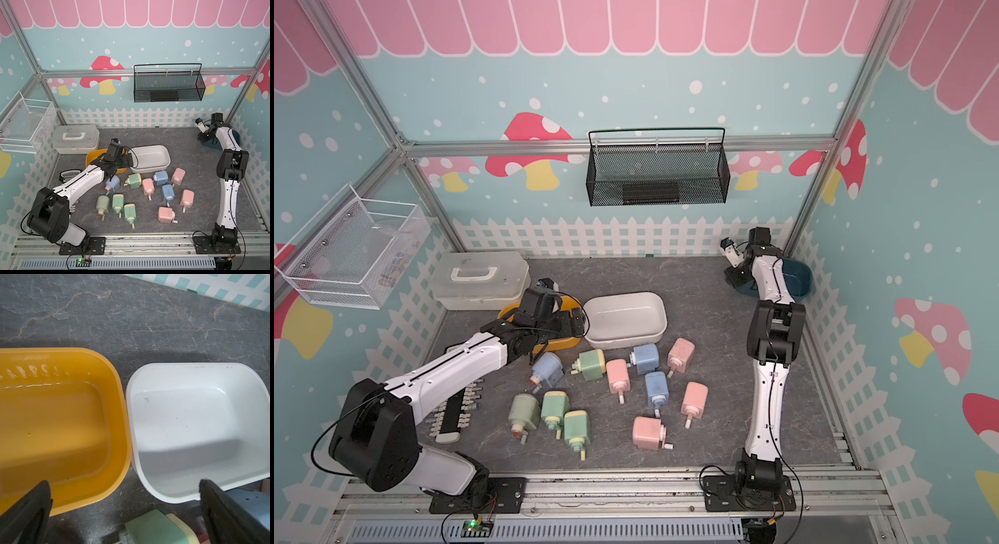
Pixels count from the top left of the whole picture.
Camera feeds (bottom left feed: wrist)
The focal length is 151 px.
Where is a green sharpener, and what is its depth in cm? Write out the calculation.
Location: (152, 529)
Edge pixels: (124, 526), (188, 526)
Apparent size = 188 − 124 = 64 px
Actual size ≈ 7.9 cm
Depth = focal length × actual size / apparent size = 151 × 7.9 / 64 = 18.6 cm
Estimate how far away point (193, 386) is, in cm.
28.4
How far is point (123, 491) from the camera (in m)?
0.218
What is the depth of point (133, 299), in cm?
31.8
